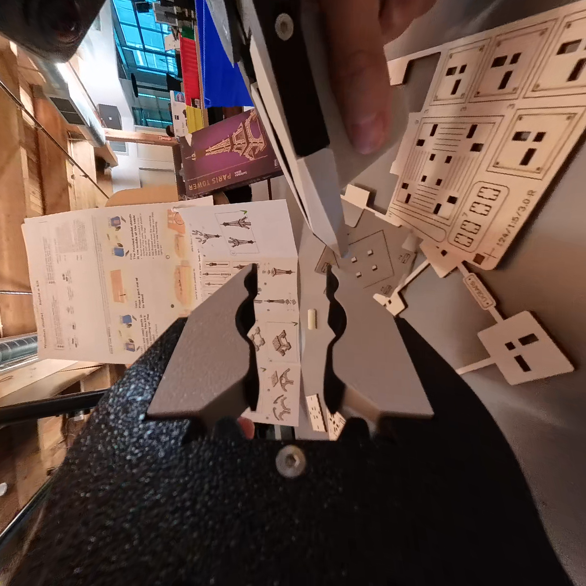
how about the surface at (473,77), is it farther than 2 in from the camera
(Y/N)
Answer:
Y
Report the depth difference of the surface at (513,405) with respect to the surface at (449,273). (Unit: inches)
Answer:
-1.0
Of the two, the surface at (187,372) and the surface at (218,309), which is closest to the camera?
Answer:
surface at (187,372)
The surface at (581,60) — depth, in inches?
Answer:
3.3
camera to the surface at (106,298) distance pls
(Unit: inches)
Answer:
18.0
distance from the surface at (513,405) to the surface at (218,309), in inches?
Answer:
5.5
